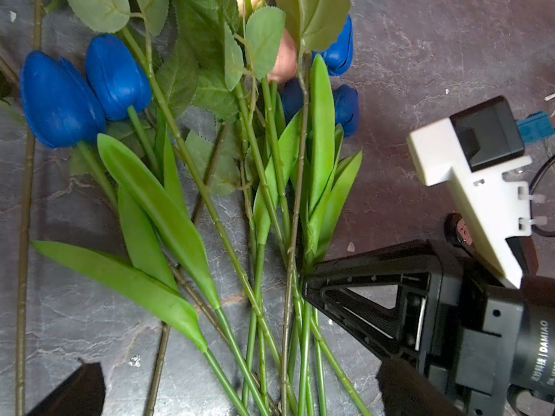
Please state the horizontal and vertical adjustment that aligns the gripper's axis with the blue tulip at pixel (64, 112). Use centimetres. left 8.6 centimetres, up 5.9 centimetres
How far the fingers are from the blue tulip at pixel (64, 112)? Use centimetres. roughly 13.7 centimetres
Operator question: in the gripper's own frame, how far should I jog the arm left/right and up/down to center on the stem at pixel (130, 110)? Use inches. left 2.6 inches, up 2.1 inches
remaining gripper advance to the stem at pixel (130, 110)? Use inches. roughly 4.8 inches
